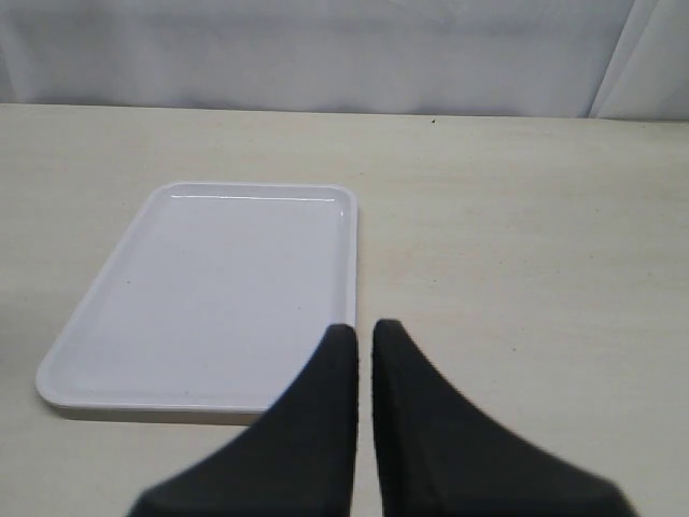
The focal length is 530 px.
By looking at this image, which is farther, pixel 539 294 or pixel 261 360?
pixel 539 294

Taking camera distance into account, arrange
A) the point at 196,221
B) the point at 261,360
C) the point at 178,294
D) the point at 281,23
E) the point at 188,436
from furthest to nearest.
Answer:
1. the point at 281,23
2. the point at 196,221
3. the point at 178,294
4. the point at 261,360
5. the point at 188,436

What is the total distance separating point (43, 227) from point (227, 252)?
174 millimetres

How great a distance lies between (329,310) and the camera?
39.9 centimetres

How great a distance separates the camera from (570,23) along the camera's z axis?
629 mm

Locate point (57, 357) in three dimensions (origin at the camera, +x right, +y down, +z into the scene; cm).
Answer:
(-18.7, 7.8, 35.0)

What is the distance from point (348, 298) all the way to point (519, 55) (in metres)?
0.429

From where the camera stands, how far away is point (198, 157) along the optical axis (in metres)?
0.596

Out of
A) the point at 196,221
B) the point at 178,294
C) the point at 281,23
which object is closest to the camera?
the point at 178,294

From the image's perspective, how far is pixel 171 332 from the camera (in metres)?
0.379

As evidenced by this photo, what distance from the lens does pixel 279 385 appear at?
0.344 m

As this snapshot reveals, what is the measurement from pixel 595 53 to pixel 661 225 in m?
0.258

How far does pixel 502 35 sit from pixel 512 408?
1.550 ft

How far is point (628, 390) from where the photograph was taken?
1.140ft

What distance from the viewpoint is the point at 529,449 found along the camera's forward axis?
6.6cm

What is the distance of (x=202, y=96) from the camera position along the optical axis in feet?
2.322

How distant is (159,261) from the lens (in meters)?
0.443

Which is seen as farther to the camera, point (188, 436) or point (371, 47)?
point (371, 47)

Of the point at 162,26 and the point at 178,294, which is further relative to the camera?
the point at 162,26

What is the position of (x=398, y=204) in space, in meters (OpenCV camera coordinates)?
(0.055, -0.033, 0.527)

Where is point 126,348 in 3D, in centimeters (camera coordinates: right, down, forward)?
(-14.8, 7.6, 36.6)

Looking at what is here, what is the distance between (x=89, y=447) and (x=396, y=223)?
30.5 cm

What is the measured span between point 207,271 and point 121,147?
0.268 metres
